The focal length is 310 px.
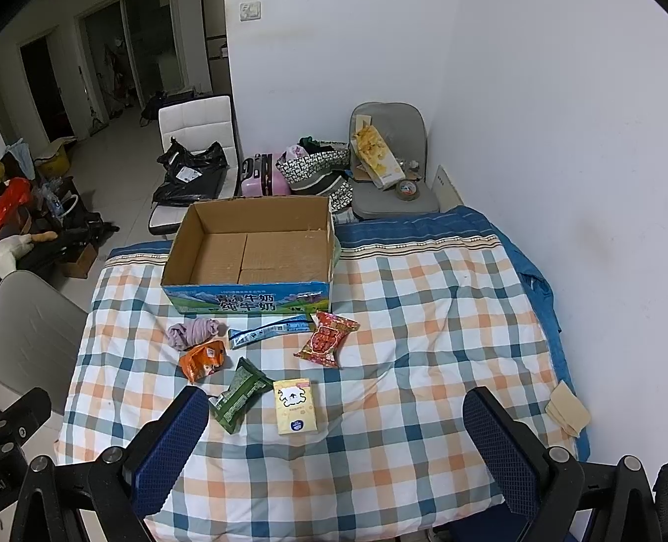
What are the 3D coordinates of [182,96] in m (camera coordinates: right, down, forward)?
(-1.946, -2.336, 3.169)

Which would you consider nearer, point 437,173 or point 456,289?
point 456,289

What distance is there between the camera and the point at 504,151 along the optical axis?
2.708ft

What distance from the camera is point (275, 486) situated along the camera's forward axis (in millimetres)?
398

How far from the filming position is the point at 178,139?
1317 millimetres

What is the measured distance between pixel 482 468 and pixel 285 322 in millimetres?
475

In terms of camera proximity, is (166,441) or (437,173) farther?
(437,173)

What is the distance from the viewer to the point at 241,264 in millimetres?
693

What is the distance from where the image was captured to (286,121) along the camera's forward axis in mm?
1382

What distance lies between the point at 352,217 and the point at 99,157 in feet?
10.819

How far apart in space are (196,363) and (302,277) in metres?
0.291

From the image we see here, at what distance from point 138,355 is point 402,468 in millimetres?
558

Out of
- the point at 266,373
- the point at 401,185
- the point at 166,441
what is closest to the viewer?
the point at 166,441

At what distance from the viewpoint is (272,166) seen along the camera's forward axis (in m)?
1.389

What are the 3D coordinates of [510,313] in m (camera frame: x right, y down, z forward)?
(0.407, 0.089, 0.620)

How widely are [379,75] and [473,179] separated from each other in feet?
2.170

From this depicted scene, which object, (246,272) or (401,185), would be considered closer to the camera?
(246,272)

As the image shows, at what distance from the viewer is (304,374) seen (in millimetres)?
535

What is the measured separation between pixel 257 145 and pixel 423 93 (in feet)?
2.862

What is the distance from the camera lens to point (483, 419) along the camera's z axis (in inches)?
3.65

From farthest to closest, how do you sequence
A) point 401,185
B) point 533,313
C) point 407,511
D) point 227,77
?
point 227,77, point 401,185, point 533,313, point 407,511

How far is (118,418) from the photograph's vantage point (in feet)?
1.411

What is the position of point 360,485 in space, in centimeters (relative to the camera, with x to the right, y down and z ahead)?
(4.4, 34.9, 41.1)
